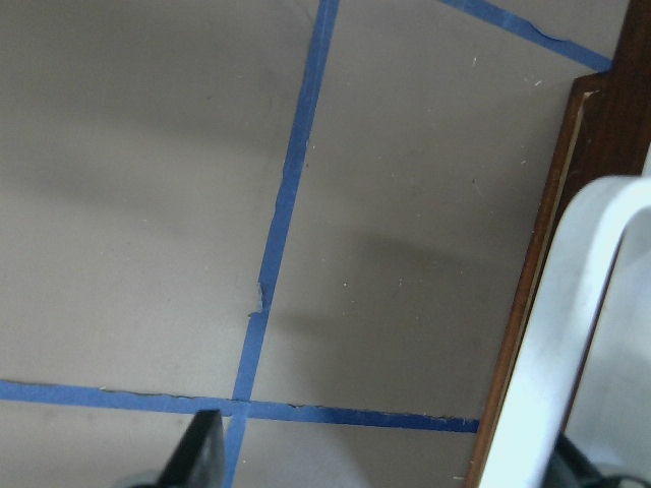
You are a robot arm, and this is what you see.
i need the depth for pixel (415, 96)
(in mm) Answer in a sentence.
It's about 260 mm away.
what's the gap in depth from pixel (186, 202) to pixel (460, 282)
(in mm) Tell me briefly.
Roughly 60 mm.
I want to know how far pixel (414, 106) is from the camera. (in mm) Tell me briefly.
Estimated at 261 mm.
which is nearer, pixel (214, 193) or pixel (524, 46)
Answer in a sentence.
That's pixel (214, 193).
